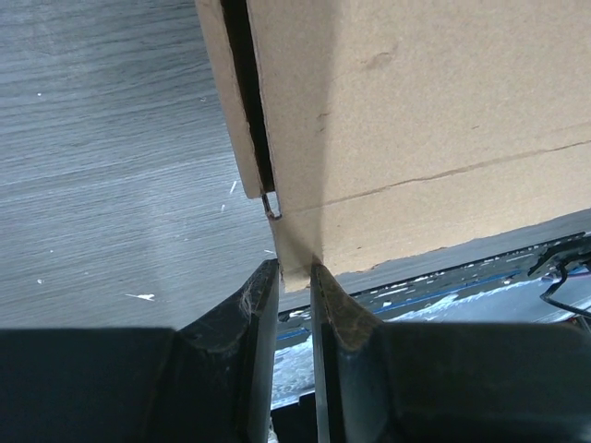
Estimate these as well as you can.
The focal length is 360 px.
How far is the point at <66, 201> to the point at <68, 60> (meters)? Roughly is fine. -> Approximately 0.08 meters.
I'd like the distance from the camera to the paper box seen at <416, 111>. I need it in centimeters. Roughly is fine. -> The paper box seen at <416, 111> sits about 10 centimeters away.
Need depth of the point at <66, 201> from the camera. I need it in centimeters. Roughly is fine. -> Approximately 17 centimeters.
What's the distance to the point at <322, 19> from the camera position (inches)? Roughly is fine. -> Maybe 3 inches.
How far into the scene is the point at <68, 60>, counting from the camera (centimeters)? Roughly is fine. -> About 12 centimeters from the camera.
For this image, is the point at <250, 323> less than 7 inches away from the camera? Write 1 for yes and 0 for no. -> 1
